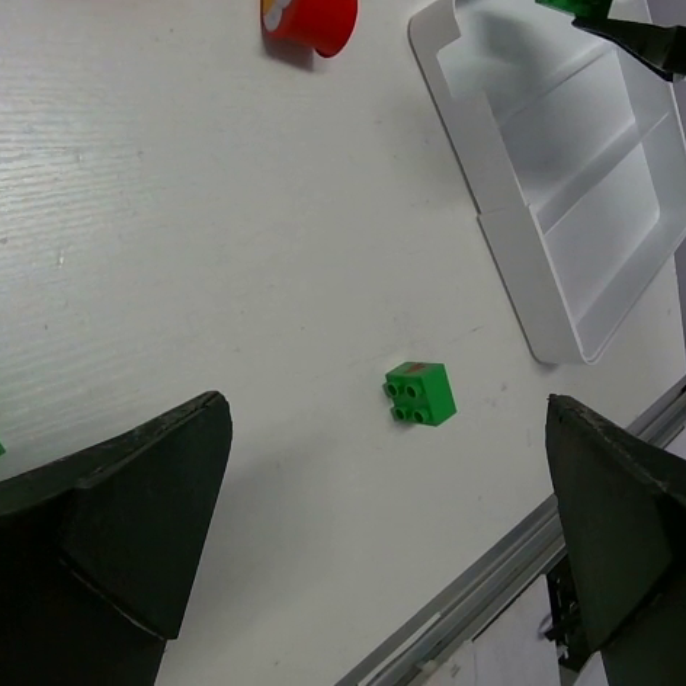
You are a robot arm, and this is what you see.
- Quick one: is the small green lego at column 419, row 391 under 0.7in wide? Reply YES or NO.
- NO
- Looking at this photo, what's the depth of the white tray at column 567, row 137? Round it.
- 0.47m
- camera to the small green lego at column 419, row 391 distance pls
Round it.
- 0.32m
